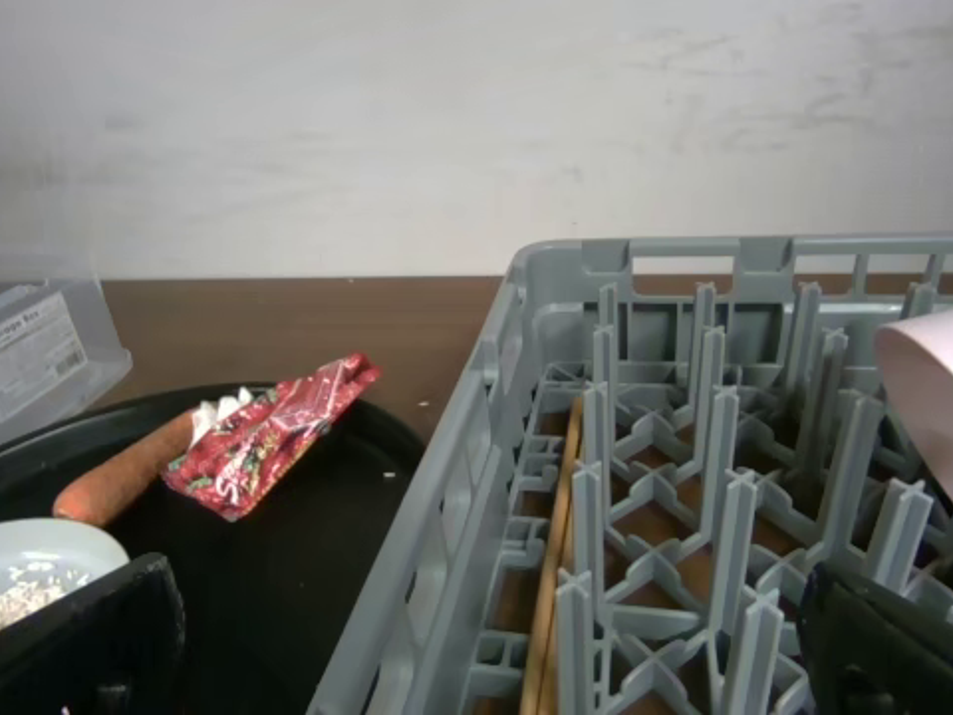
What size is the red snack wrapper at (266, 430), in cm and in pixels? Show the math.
Real size ≈ 12.0 cm
Edge pixels: (198, 499), (338, 359)
Size in pixels = √((338 − 198)² + (499 − 359)²) = 198 px
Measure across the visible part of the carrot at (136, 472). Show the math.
Real size ≈ 8.4 cm
Edge pixels: (65, 517), (190, 440)
Size in pixels = √((190 − 65)² + (517 − 440)²) = 147 px
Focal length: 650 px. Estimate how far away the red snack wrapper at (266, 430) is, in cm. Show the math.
Distance from the camera = focal length × real size / size in pixels = 650 × 12.0 / 198 = 39.4 cm
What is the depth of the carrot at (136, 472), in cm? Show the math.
Distance from the camera = focal length × real size / size in pixels = 650 × 8.4 / 147 = 37.1 cm
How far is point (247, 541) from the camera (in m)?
0.351
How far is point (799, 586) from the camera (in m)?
0.264
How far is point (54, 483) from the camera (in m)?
0.411
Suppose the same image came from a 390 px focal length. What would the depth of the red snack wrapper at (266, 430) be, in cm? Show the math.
Distance from the camera = focal length × real size / size in pixels = 390 × 12.0 / 198 = 23.6 cm
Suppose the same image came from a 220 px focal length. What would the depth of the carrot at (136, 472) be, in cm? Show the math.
Distance from the camera = focal length × real size / size in pixels = 220 × 8.4 / 147 = 12.6 cm
